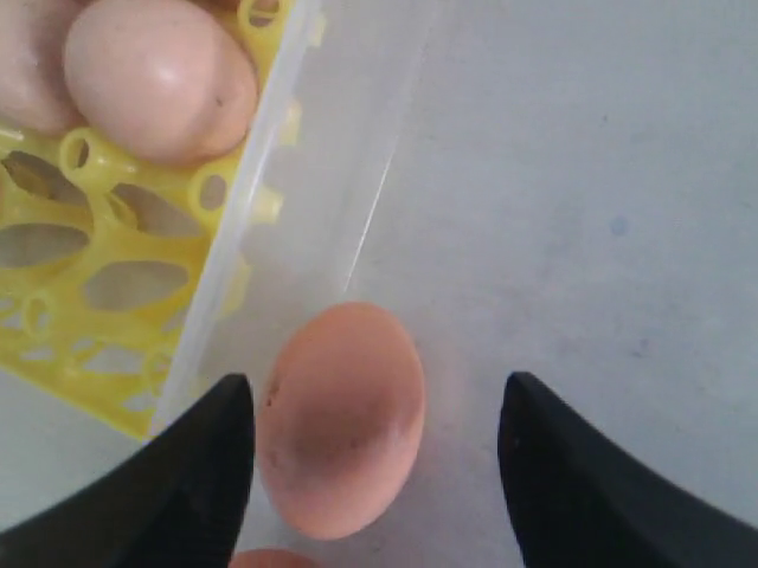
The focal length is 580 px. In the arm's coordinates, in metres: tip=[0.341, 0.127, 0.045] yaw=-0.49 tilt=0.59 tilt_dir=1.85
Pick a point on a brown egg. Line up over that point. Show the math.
Brown egg: pixel (36, 101)
Going straight down, the gripper lands at: (395, 404)
Error right in the image ~ -0.099 m
Error up in the image ~ 0.074 m
Image right, in the arm's axes = (cos(yaw), sin(yaw)) = (cos(-0.49), sin(-0.49)) = (0.882, -0.471)
Image up, in the arm's axes = (-sin(yaw), cos(yaw)) = (0.471, 0.882)
Move = error right * image right + error up * image up = -0.099 * (0.882, -0.471) + 0.074 * (0.471, 0.882) = (-0.052, 0.112) m
Target = tip + move = (0.341, 0.127) + (-0.052, 0.112) = (0.289, 0.239) m
Distance to move = sqrt((-0.052)**2 + 0.112**2) = 0.123 m
Lined up before the move (within 0.02 m)? 0.123 >= 0.02, so no
